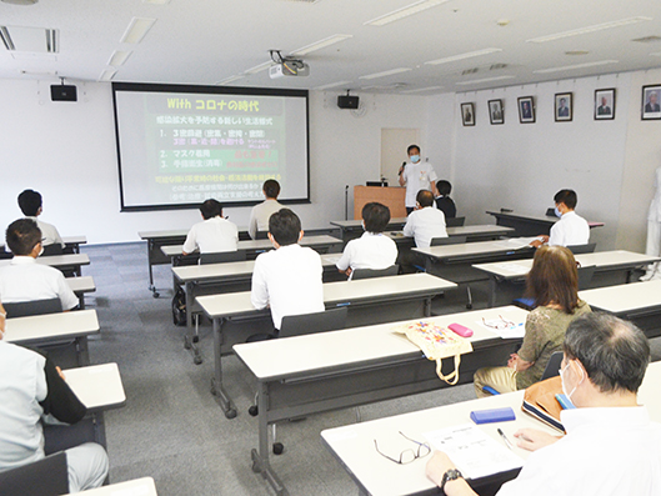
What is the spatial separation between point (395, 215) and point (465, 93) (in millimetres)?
2974

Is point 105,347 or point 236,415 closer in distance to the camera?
point 236,415

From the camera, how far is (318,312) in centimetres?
288

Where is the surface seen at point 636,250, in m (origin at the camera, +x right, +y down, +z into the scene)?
(4.43, 0.04, 7.27)

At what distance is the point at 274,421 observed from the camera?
8.32 feet

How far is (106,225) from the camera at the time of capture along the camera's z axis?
9090 millimetres

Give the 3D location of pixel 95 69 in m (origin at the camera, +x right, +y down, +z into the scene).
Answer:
(-3.27, -2.49, 7.22)

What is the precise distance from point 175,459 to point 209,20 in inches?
138

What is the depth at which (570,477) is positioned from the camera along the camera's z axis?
1.13 m

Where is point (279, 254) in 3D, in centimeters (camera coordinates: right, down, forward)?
(-30, 4, 303)

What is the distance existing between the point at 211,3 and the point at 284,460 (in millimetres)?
3278

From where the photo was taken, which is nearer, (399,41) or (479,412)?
(479,412)

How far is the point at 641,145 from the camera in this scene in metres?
7.10

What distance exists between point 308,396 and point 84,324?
1.40 m

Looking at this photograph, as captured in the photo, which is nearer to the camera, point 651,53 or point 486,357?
point 486,357

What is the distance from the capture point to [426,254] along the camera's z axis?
508cm

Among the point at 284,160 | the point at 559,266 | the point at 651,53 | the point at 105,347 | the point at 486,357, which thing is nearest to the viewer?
the point at 559,266

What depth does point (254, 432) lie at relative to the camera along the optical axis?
3.14 m

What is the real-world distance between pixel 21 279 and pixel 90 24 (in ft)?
8.50

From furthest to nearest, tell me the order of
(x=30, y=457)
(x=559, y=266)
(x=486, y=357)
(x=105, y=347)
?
(x=105, y=347), (x=486, y=357), (x=559, y=266), (x=30, y=457)

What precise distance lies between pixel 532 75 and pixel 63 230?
26.5 feet

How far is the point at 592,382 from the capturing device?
124 cm

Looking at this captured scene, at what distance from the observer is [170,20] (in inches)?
175
